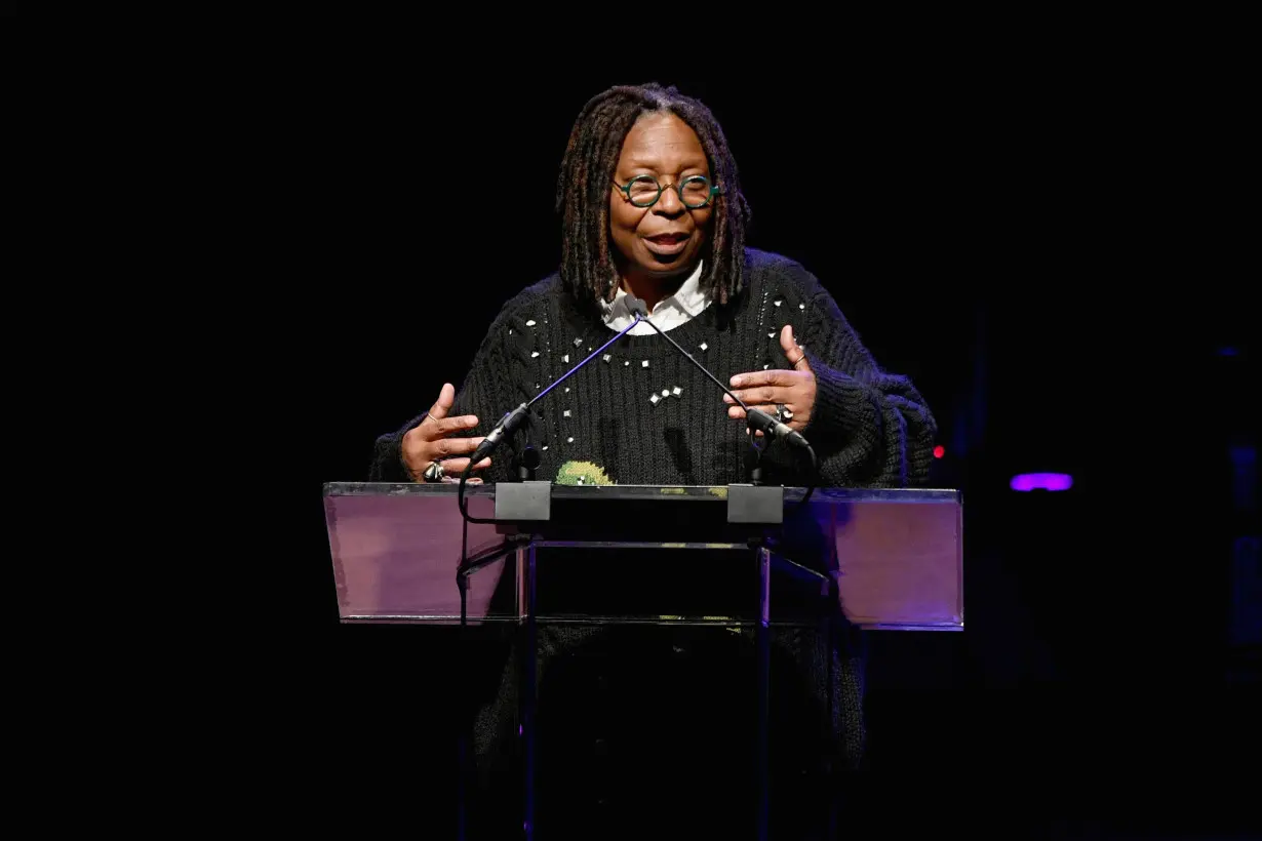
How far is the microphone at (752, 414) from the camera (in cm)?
866.0
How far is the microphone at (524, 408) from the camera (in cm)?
871.2
